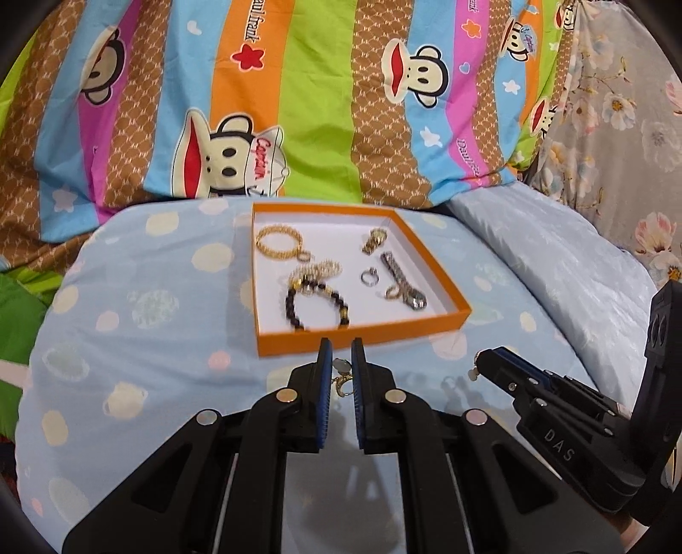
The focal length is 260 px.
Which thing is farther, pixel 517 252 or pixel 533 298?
pixel 517 252

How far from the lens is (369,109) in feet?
1.55

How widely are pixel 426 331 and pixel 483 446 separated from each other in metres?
0.20

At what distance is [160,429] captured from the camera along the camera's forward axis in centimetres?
13.0

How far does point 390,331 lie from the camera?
0.717 ft

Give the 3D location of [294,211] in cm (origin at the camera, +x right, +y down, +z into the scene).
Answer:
(-6.3, -8.9, 34.4)

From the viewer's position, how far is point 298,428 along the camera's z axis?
0.07 m

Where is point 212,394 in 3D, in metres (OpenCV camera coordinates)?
(-0.095, 0.088, 0.164)

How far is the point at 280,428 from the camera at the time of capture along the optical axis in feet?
0.21

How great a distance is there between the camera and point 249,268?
0.888ft

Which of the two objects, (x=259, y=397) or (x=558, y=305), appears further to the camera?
(x=558, y=305)

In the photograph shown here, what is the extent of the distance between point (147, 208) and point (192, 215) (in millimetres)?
94

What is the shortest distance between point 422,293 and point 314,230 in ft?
0.54

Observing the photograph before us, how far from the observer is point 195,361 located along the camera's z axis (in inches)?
7.09

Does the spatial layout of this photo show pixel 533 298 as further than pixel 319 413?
Yes

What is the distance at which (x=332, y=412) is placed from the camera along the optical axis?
0.17m

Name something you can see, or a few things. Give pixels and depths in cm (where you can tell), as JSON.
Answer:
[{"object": "metal-link watch", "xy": [401, 281], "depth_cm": 29.9}, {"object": "gold mesh bangle", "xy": [279, 241]}, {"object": "black bead bracelet", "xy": [316, 309]}, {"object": "white floor", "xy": [371, 307], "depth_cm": 26.6}, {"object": "pale disc charm", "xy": [342, 379]}, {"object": "striped cartoon-monkey quilt", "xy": [299, 107], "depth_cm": 41.6}]

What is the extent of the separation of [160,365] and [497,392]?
305mm
